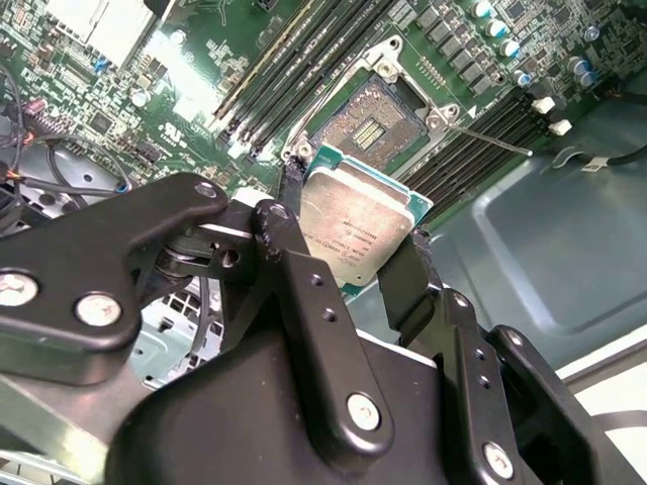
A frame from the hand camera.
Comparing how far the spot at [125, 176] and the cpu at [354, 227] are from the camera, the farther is the spot at [125, 176].
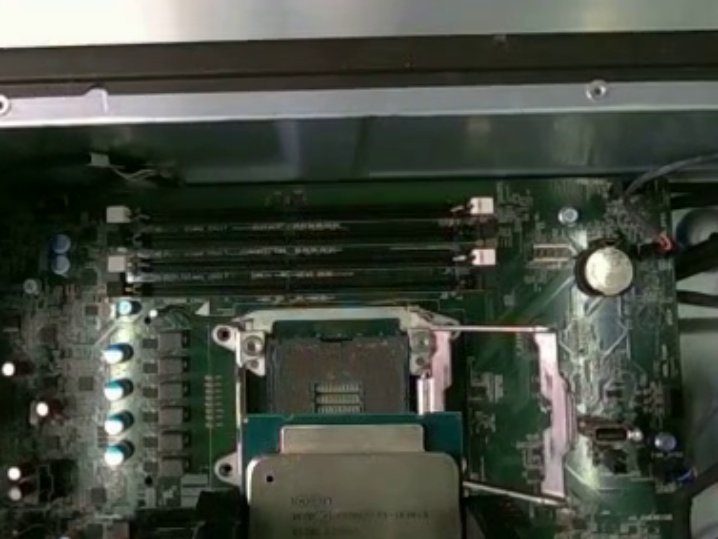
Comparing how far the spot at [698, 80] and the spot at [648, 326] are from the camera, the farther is the spot at [648, 326].
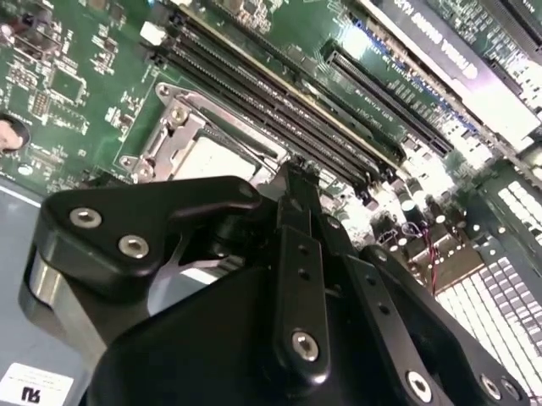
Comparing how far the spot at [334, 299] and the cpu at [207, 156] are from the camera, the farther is the cpu at [207, 156].
